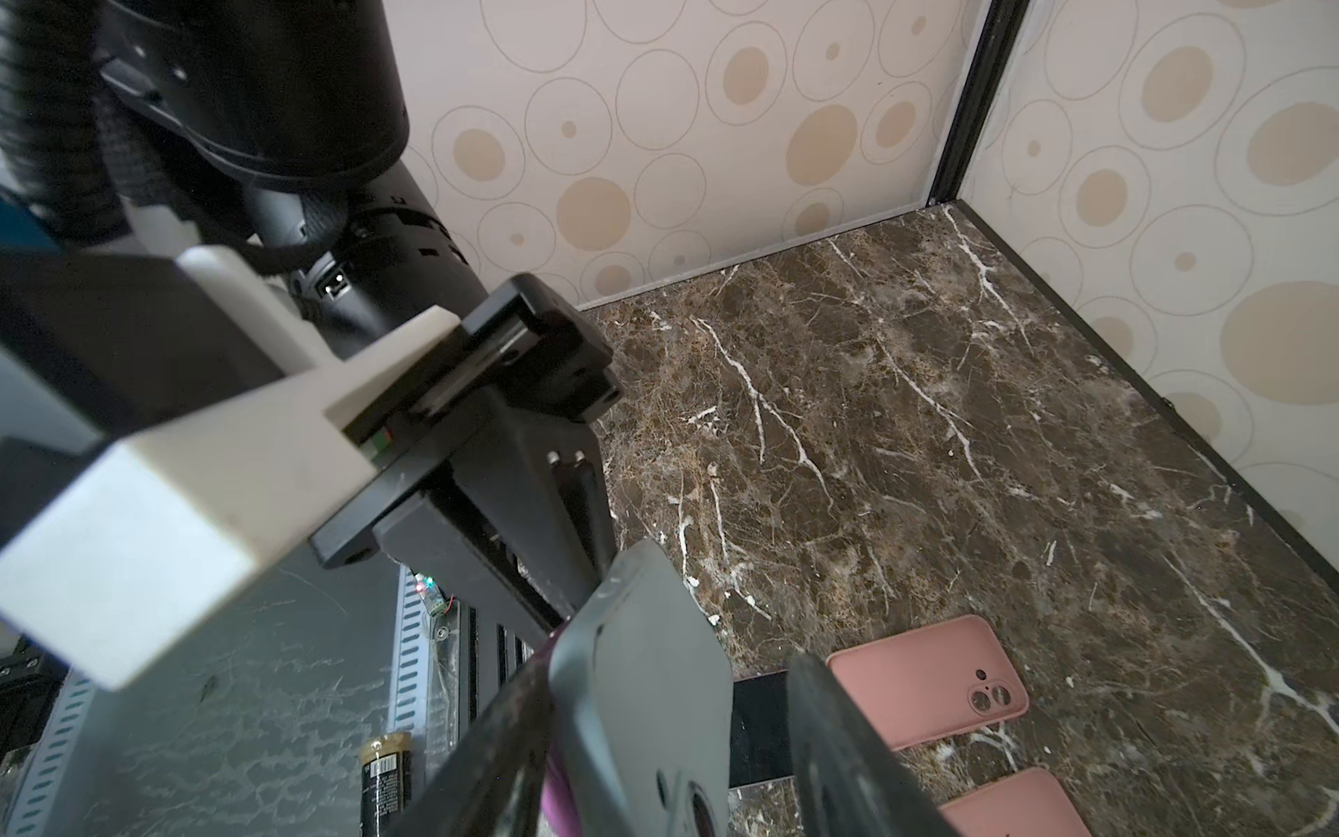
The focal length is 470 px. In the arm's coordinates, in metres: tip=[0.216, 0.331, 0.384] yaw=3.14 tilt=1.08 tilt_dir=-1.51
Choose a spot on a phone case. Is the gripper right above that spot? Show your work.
Phone case: pixel (932, 681)
Spot straight below the gripper: (720, 744)
Error right in the image ≈ 0.183 m
Error up in the image ≈ 0.039 m
Image right, in the arm's axes = (cos(yaw), sin(yaw)) = (cos(3.14), sin(3.14)) = (-1.000, 0.002)
Image up, in the arm's axes = (-sin(yaw), cos(yaw)) = (-0.002, -1.000)
Move = error right × image right + error up × image up = 0.183 × (-1.000, 0.002) + 0.039 × (-0.002, -1.000) = (-0.183, -0.039) m
Goal = tip + move = (0.216, 0.331) + (-0.183, -0.039) = (0.033, 0.292) m
Distance to move = √((-0.183)² + (-0.039)²) = 0.187 m
Lined up (within 0.02 m)? 0.187 ≥ 0.02, so no
